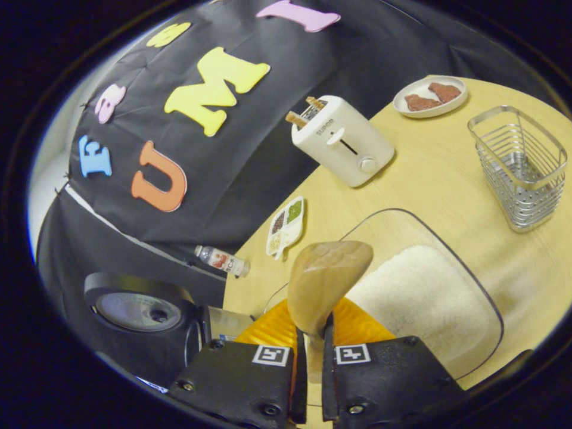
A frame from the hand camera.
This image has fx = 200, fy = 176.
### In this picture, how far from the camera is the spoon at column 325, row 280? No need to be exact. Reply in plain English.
Roughly 3 in.

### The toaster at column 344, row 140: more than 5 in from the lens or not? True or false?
True

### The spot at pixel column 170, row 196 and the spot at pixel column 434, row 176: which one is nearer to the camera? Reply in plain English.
The spot at pixel column 434, row 176 is closer.

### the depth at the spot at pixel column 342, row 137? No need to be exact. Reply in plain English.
Its depth is about 11 in.

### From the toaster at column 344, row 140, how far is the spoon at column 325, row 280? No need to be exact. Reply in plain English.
It comes to 10 in.

